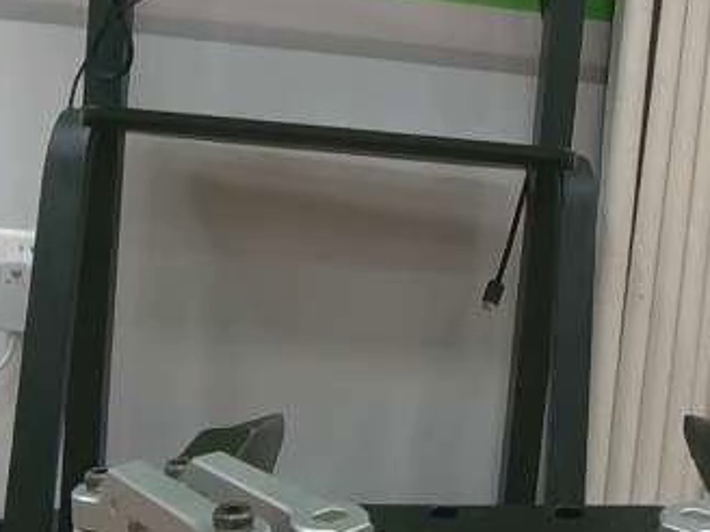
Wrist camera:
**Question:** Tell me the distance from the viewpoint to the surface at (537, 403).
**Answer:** 103.0 cm

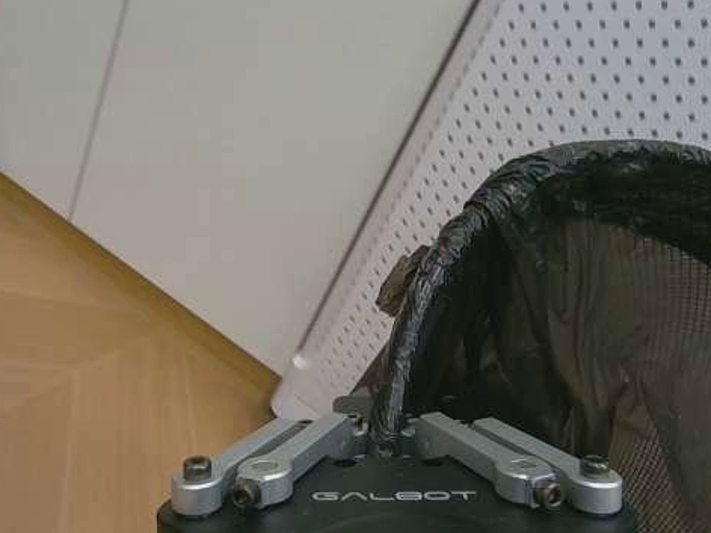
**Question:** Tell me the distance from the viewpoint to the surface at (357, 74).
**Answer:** 64.7 cm

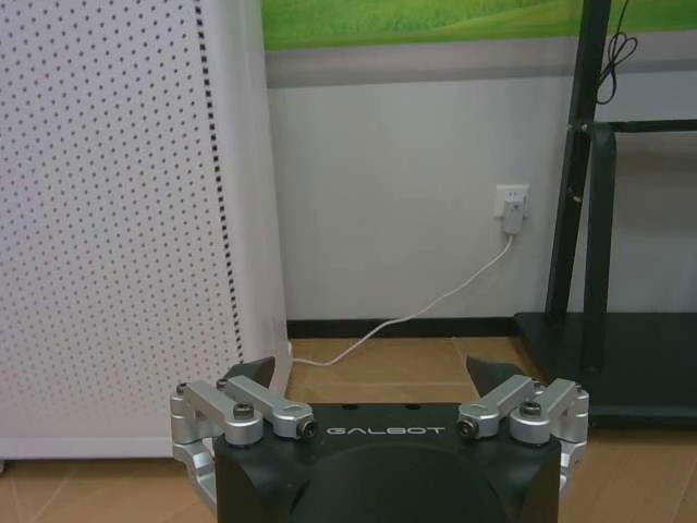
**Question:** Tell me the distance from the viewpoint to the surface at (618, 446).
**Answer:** 81.3 cm

